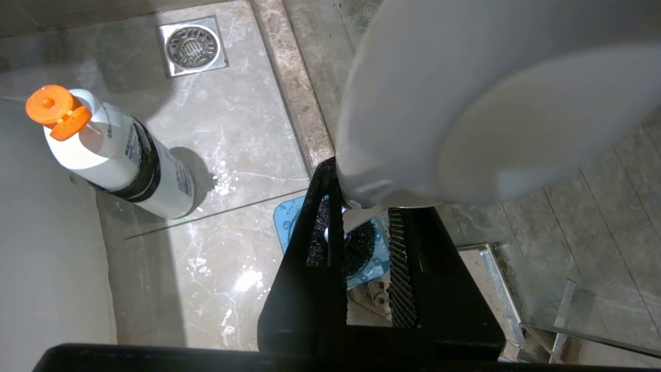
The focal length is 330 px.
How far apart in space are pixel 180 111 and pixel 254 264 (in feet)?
0.88

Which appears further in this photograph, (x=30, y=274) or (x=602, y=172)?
(x=602, y=172)

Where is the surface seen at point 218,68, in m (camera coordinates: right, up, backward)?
(-0.191, 0.198, -0.551)

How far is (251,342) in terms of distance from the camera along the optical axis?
1.438ft

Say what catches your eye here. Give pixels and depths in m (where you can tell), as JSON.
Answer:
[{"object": "floor drain", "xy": [192, 46], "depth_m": 0.554}, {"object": "white cleaner bottle", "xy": [113, 154], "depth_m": 0.280}, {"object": "toilet brush", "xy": [464, 103]}]

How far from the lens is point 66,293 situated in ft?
1.20

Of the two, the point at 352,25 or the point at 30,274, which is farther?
the point at 352,25

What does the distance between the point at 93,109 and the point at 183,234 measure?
9.93 inches

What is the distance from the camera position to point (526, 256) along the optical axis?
1.714 ft

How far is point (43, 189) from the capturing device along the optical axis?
374 millimetres

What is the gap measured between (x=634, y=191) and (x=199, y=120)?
755 mm

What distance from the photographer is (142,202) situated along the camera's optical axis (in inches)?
14.42

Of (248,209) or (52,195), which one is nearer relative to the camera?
(52,195)

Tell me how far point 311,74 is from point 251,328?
383 mm

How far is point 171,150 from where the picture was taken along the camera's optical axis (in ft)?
1.66

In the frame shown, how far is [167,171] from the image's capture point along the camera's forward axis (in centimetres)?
38.4

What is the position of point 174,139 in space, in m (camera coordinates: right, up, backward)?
(-0.245, 0.074, -0.511)

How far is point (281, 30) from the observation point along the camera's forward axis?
528 millimetres
